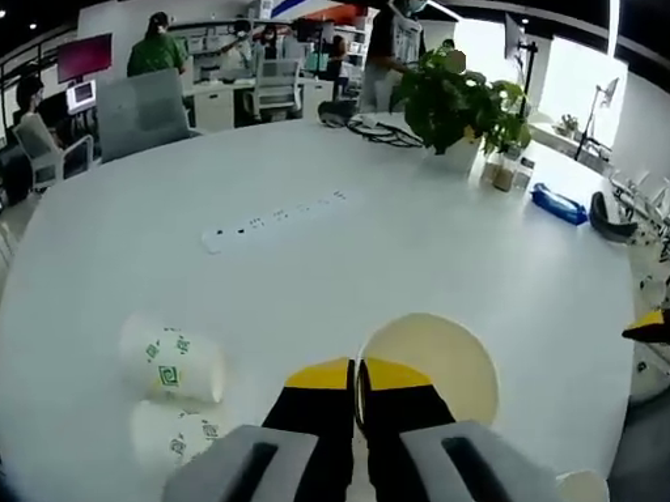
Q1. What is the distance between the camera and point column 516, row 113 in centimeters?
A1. 50.5

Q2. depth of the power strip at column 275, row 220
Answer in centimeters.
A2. 43.2

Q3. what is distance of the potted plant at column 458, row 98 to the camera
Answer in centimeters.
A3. 49.0

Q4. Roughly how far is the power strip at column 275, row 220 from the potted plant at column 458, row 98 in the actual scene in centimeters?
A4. 46.1

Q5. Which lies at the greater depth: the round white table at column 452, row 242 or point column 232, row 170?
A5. point column 232, row 170

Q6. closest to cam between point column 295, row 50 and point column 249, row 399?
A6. point column 249, row 399

